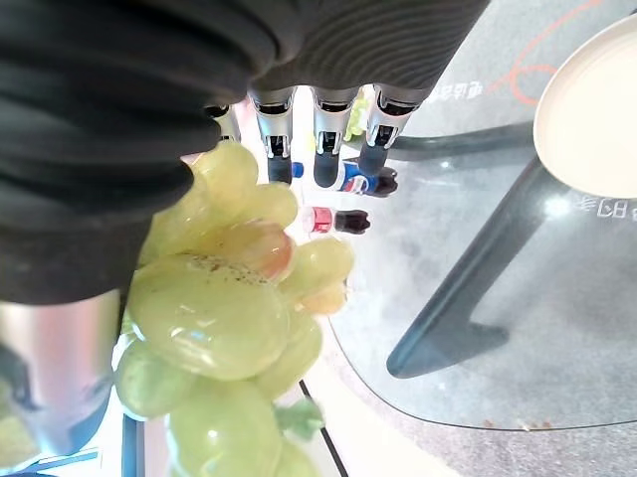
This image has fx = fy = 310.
<question>Need depth of pixel (211,263) from the camera.
A. 83 millimetres B. 147 millimetres C. 260 millimetres D. 460 millimetres</question>
<answer>A</answer>
<question>Give me the range from the camera to pixel (510,315).
A. 452 millimetres B. 217 millimetres</question>
<answer>A</answer>
<question>Quick one: depth of pixel (80,44)?
A. 24 millimetres B. 35 millimetres</question>
<answer>B</answer>
